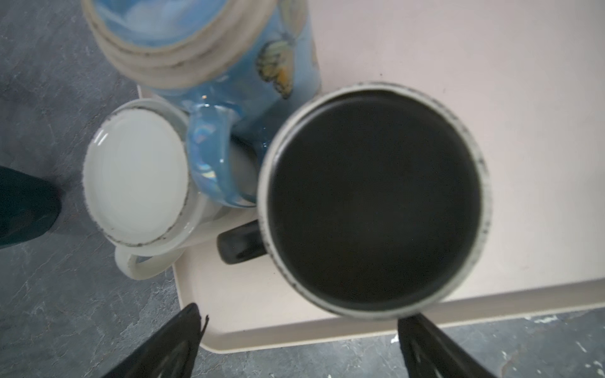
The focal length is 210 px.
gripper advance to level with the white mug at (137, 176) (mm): 44
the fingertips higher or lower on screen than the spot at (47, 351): higher
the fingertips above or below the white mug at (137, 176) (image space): below
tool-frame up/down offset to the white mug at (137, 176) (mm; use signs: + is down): -44
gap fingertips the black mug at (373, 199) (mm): 58
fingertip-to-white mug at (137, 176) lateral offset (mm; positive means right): -86
